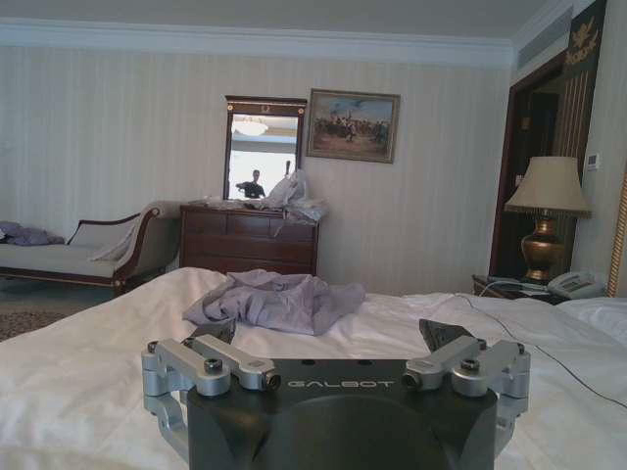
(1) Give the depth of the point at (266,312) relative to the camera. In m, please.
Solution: 1.10
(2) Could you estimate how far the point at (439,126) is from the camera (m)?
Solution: 3.43
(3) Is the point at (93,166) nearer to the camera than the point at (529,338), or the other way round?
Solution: point at (529,338)
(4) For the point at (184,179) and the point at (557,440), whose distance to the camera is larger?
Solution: point at (184,179)
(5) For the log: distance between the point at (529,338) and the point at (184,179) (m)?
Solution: 3.29
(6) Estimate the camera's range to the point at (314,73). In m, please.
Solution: 3.48
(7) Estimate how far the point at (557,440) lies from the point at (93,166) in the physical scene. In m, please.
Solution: 4.12
